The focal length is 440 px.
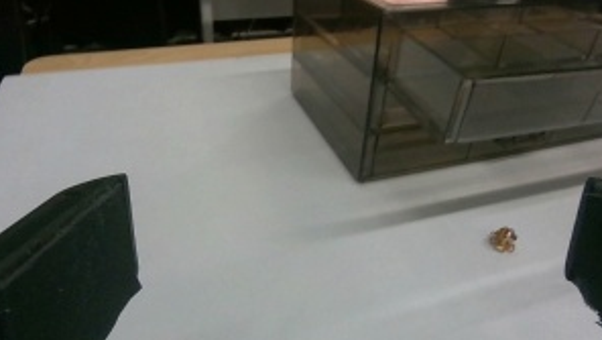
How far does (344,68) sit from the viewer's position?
266 millimetres

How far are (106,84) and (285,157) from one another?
7.33 inches

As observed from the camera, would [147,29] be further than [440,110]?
Yes

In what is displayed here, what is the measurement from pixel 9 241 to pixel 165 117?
11.09 inches

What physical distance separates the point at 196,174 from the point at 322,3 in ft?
0.443

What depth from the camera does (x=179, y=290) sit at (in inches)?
8.13

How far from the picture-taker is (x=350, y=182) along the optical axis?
27.7 centimetres

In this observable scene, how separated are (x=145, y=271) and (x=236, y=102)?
0.582ft

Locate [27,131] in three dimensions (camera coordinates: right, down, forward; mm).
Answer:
(-192, -27, 313)

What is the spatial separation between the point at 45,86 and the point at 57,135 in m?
0.085

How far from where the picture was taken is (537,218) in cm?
25.6

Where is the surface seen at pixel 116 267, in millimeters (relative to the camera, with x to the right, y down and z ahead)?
(-34, 18, 81)

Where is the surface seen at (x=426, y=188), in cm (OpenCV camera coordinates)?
(7.9, 1.2, 27.6)

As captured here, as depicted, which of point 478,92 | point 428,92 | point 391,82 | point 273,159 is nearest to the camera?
point 478,92

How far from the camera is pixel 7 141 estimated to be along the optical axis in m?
0.303

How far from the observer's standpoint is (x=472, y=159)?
0.300 meters

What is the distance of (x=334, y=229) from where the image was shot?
0.243 meters

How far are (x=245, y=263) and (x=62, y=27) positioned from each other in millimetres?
1729

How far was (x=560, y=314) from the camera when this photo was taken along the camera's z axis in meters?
0.202

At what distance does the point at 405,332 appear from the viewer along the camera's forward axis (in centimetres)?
19.2

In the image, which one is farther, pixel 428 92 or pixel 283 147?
pixel 283 147

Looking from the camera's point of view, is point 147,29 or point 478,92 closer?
point 478,92

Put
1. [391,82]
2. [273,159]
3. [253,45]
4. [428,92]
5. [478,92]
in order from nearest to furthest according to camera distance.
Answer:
[478,92] → [428,92] → [391,82] → [273,159] → [253,45]
